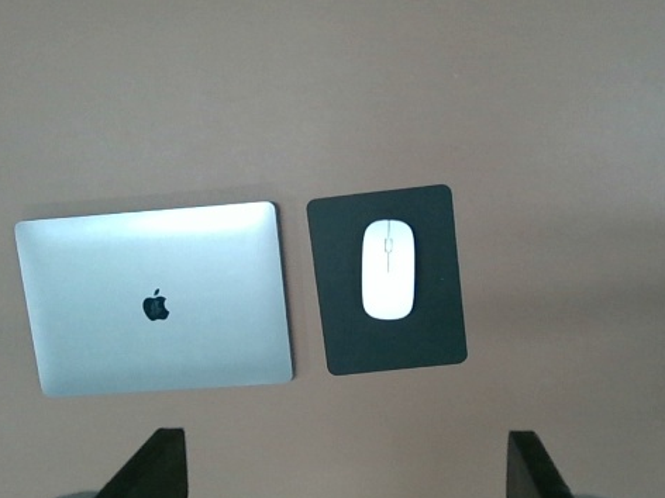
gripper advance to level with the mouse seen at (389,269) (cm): 45
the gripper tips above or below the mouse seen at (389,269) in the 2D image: below
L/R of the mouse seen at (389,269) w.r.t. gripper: right
